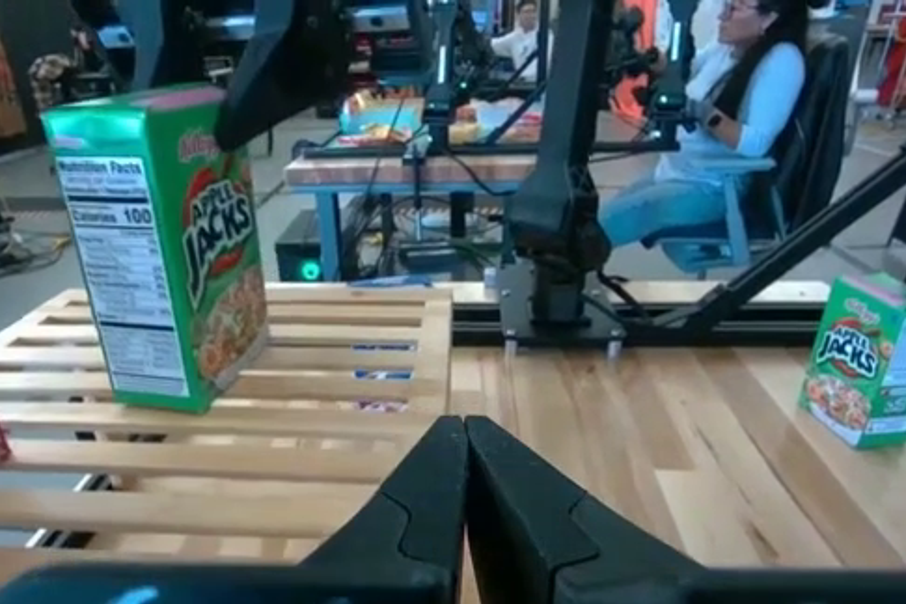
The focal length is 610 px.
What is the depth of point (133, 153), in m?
0.214
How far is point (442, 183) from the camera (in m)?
1.597
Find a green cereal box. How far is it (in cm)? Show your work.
Position in the image: (155, 189)
Edge pixels: (134, 94), (212, 401)
Size in pixels = √((212 - 134)² + (401 - 94)²) = 317 px
Real size ≈ 12.5 cm
Depth = focal length × real size / size in pixels = 610 × 12.5 / 317 = 24.1 cm
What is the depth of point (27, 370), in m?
0.305
